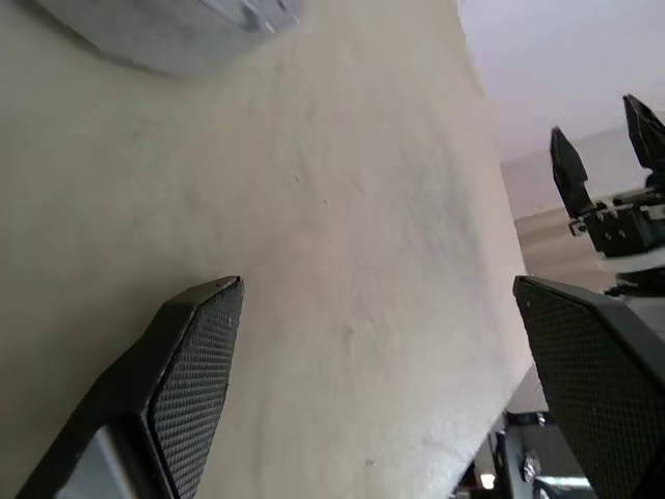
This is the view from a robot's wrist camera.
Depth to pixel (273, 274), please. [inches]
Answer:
about 4.9 inches
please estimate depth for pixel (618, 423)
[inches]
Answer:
about 2.6 inches
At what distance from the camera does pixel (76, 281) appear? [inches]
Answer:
about 3.1 inches
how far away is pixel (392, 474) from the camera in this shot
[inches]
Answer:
about 6.0 inches
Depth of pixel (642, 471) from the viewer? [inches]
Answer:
about 2.4 inches
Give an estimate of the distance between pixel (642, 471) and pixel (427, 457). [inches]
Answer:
about 5.2 inches
